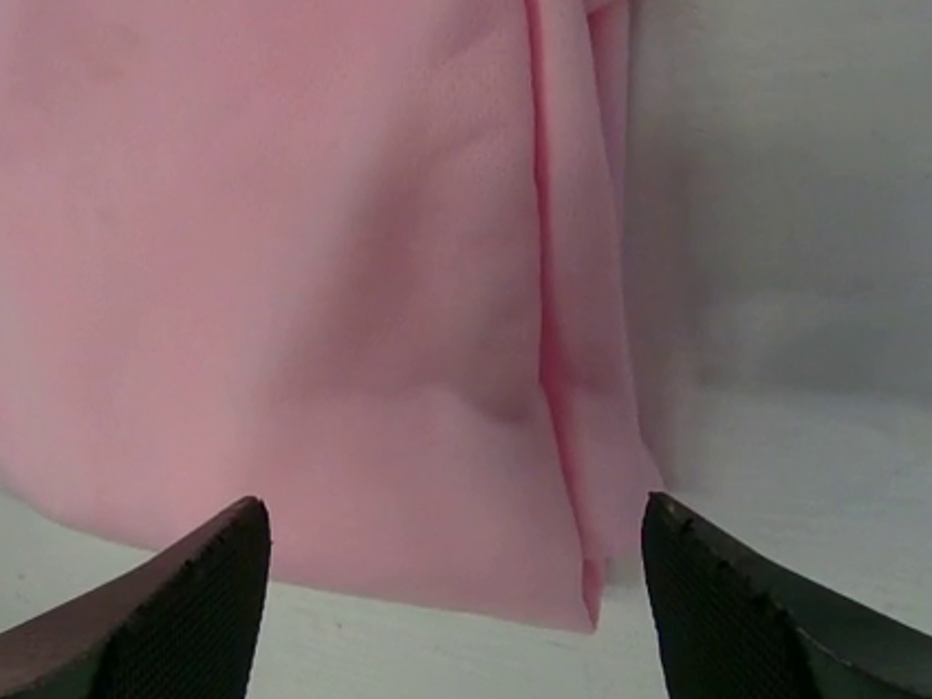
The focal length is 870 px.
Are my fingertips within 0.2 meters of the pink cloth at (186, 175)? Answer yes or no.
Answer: Yes.
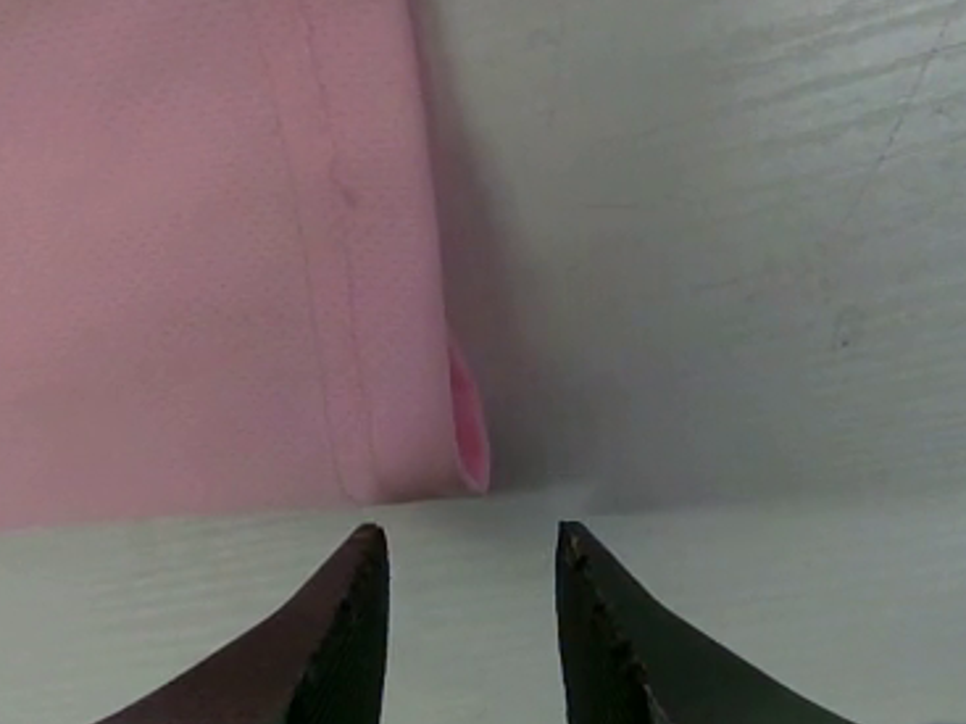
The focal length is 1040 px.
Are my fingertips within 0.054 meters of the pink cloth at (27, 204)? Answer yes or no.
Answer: No.
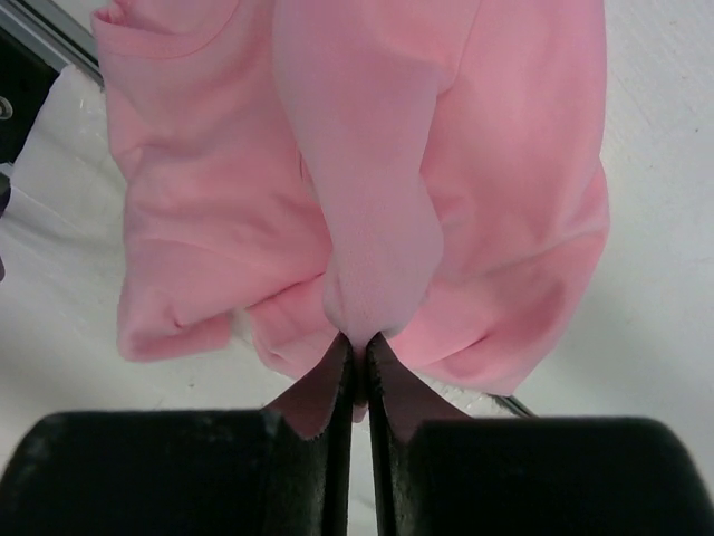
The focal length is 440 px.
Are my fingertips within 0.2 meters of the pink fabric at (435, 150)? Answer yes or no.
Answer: Yes.
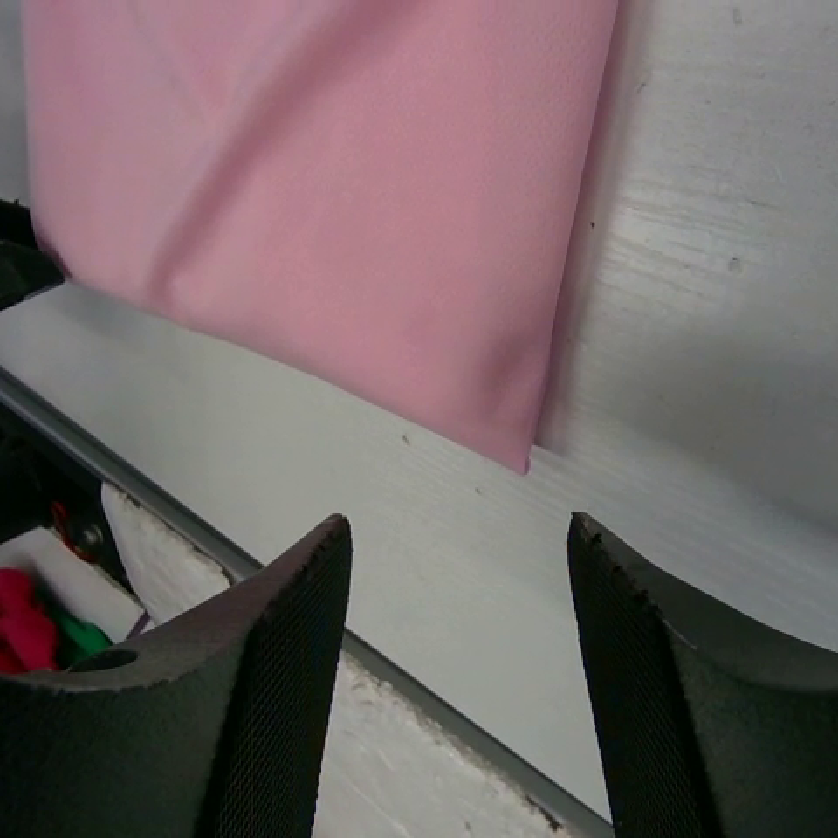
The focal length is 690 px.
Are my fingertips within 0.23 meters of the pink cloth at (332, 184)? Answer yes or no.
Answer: Yes.
